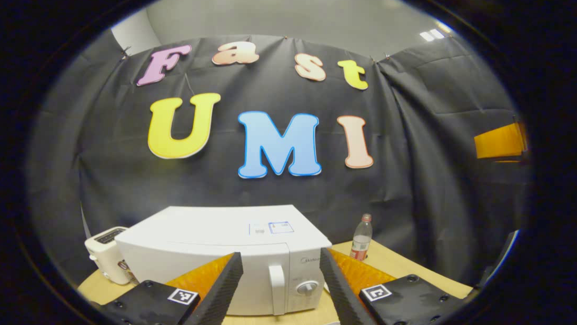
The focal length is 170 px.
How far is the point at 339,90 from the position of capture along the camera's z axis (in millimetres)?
825

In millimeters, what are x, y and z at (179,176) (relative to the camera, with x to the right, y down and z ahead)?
(-426, 55, 562)

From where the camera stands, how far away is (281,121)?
72.1cm

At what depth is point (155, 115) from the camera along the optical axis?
0.55 m

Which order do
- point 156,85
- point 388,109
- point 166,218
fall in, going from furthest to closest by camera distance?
point 388,109
point 156,85
point 166,218

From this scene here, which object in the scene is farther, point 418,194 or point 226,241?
point 418,194

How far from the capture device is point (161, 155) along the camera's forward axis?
54.4 cm

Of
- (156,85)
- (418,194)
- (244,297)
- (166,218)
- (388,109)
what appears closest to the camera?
(244,297)

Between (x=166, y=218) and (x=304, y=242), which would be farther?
(x=166, y=218)

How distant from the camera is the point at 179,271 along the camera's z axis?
18.3 centimetres

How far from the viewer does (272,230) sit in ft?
0.99

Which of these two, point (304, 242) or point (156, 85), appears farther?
point (156, 85)

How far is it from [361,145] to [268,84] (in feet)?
1.88

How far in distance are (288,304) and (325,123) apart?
790 millimetres

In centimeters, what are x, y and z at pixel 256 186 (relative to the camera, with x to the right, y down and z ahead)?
(-12.9, 10.6, 65.4)

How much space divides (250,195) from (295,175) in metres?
0.20

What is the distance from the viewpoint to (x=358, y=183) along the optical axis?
0.77m

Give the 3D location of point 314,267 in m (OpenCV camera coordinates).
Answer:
(0.049, 0.209, 0.241)

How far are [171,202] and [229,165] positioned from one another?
29.7 cm

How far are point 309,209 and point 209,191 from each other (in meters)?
0.42

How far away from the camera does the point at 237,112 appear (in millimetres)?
668

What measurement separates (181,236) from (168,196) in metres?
0.41

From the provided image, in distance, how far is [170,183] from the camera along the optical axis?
0.54 m
